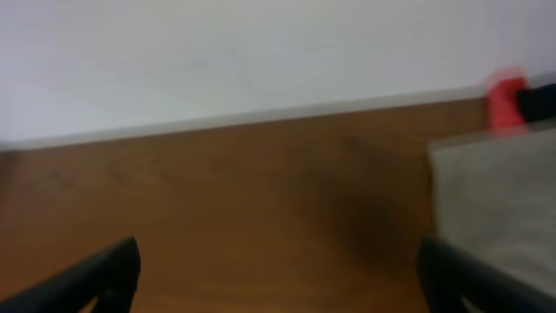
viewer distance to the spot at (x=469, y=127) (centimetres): 43.9
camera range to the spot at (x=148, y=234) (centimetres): 42.3
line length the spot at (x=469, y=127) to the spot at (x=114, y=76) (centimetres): 57.6
